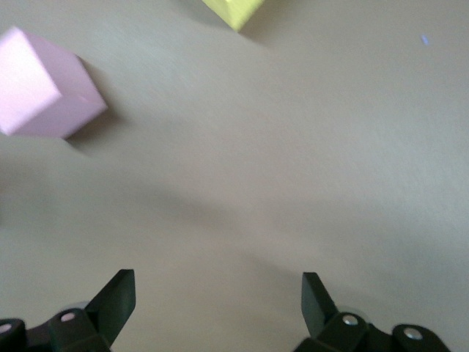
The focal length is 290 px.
Input: Would you need to subtract from the pink block @ x=49, y=95's x-coordinate to reach the centre's x?
Output: no
Input: Which direction would be a mistaken instruction for sliding from the pink block @ x=49, y=95 over to the yellow block @ x=235, y=12 in this image, left or right?
Output: left
